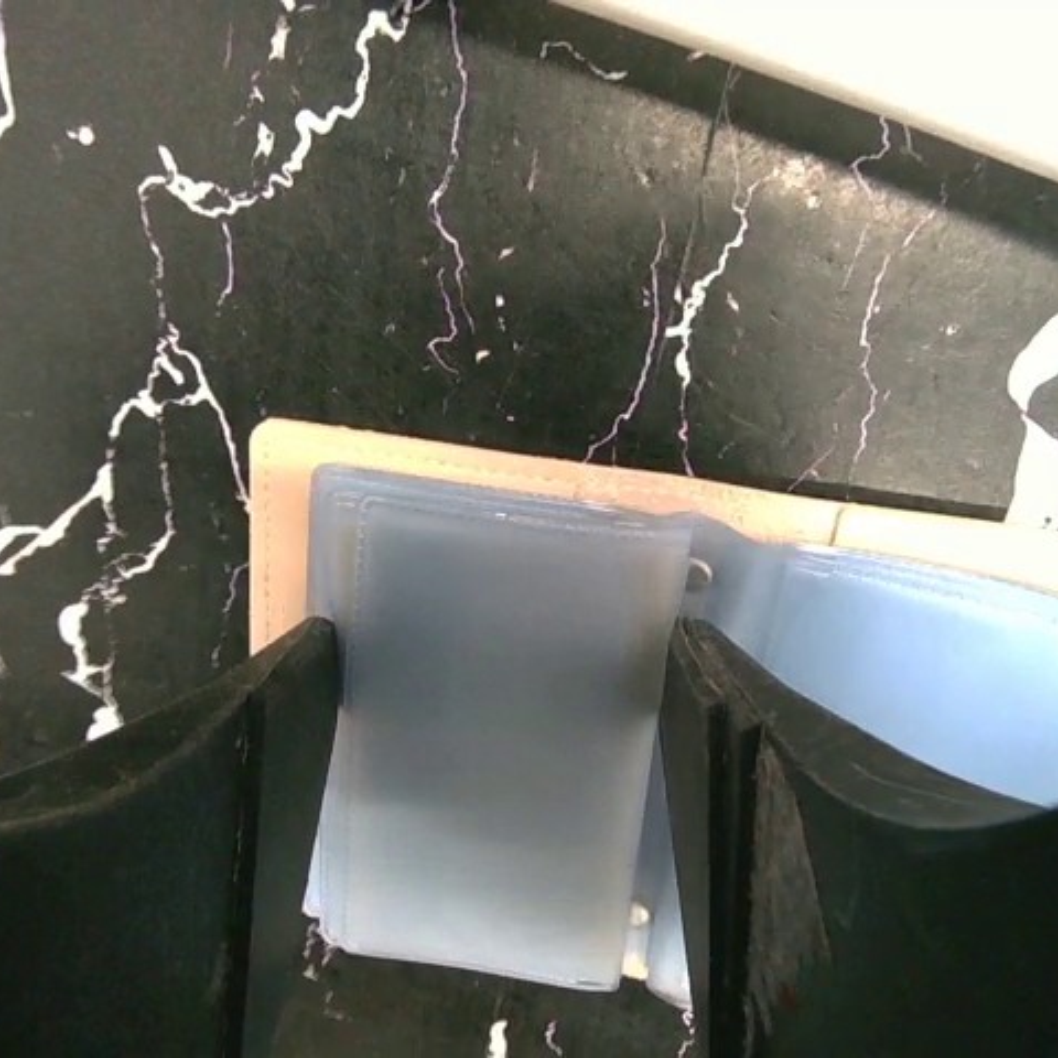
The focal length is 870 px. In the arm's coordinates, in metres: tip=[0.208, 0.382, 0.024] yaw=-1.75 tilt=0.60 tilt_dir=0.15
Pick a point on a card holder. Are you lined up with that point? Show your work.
Card holder: pixel (497, 827)
Spot straight below the gripper: (503, 634)
Error right in the image ≈ 0.000 m
Error up in the image ≈ -0.034 m
Image right, in the arm's axes = (cos(yaw), sin(yaw)) = (cos(-1.75), sin(-1.75)) = (-0.178, -0.984)
Image up, in the arm's axes = (-sin(yaw), cos(yaw)) = (0.984, -0.178)
Move = error right * image right + error up * image up = 0.000 * (-0.178, -0.984) + (-0.034) * (0.984, -0.178) = (-0.033, 0.006) m
New position = tip + move = (0.208, 0.382) + (-0.033, 0.006) = (0.175, 0.388) m
Length of the move = sqrt((-0.033)^2 + 0.006^2) = 0.034 m
Lined up (within 0.02 m)? 0.034 >= 0.02, so no
